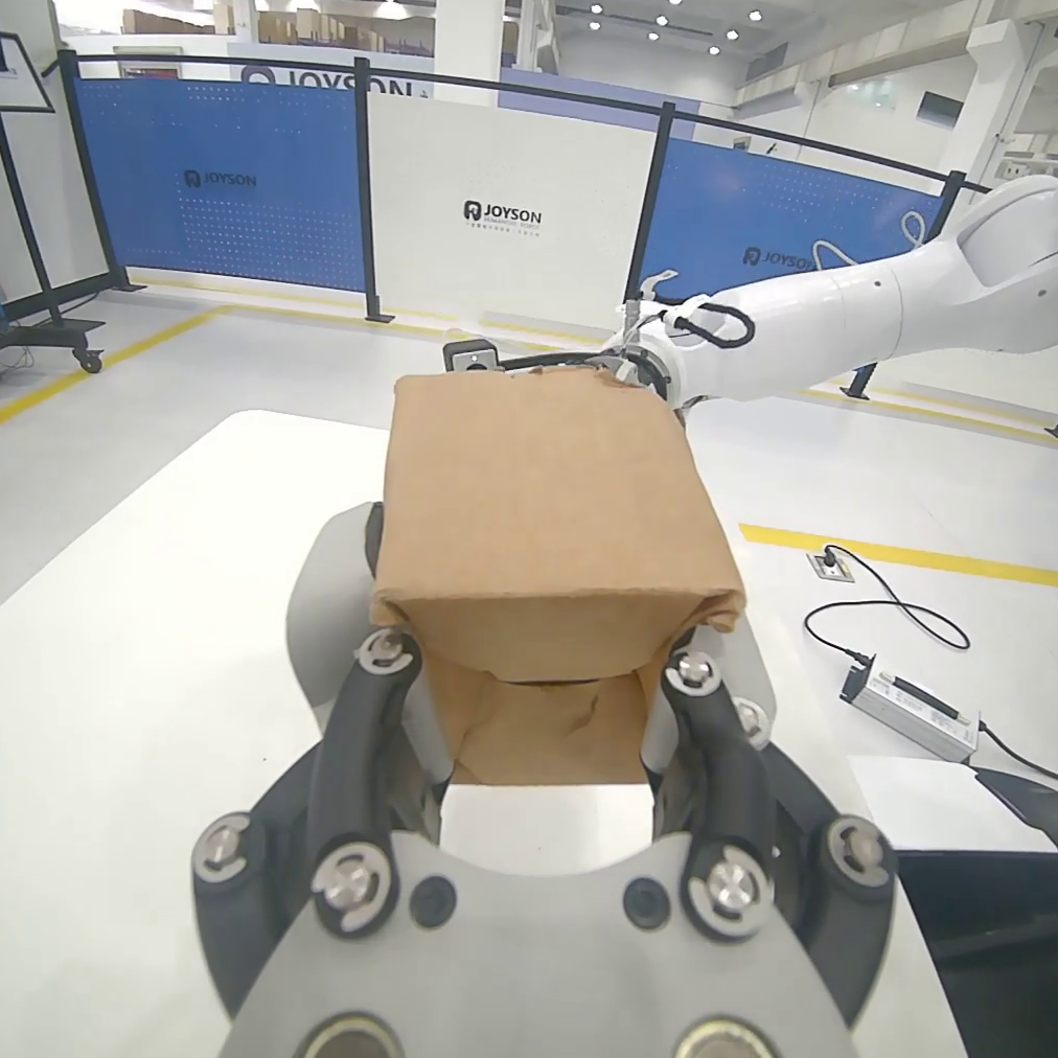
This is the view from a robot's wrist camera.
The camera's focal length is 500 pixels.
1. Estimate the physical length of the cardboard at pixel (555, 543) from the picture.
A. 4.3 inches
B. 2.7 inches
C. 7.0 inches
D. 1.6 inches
A. 4.3 inches
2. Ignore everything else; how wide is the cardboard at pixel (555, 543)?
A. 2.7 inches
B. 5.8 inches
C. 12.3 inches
A. 2.7 inches
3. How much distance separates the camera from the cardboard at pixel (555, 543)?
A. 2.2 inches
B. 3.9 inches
B. 3.9 inches
